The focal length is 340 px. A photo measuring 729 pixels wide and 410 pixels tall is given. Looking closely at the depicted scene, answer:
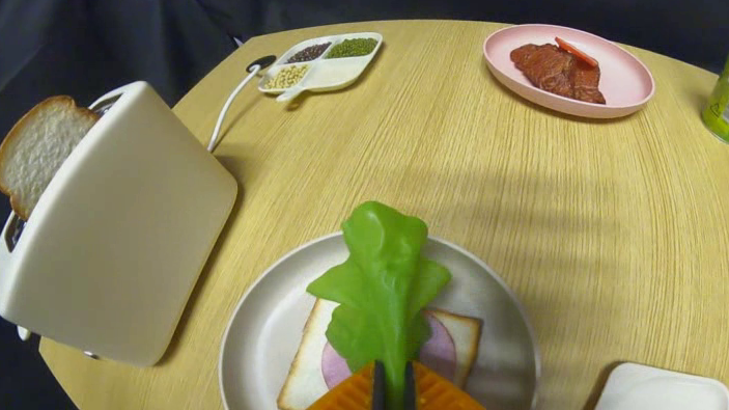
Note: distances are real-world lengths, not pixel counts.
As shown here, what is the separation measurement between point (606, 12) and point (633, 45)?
81mm

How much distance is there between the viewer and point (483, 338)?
0.18 metres

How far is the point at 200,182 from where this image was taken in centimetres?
26.1

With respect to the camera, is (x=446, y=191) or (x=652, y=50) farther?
(x=652, y=50)

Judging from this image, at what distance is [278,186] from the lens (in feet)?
1.05

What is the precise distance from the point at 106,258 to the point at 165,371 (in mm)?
134

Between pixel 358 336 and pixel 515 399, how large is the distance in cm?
10.0

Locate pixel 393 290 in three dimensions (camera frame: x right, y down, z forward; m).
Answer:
(0.012, 0.043, 0.145)

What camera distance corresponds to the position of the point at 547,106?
0.29 m

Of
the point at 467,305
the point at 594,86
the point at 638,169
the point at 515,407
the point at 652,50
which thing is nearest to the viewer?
the point at 515,407

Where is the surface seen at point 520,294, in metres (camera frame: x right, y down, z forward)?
(0.103, 0.067, 0.202)

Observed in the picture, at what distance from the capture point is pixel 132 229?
20.0 centimetres

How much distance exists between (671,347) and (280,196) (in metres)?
0.35

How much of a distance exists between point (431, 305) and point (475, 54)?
0.37m

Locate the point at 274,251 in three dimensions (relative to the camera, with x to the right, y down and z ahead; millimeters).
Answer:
(-76, 43, 275)

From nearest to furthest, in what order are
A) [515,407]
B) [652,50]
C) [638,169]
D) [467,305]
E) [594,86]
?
[515,407], [467,305], [638,169], [594,86], [652,50]

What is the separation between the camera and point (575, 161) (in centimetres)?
25.2

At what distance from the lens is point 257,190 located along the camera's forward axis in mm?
325

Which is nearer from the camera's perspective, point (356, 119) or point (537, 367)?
point (537, 367)

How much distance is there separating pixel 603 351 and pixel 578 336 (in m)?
0.02

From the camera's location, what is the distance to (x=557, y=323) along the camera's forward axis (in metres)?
0.18

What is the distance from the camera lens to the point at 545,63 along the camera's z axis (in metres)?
0.30

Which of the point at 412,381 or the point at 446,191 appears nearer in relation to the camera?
the point at 412,381
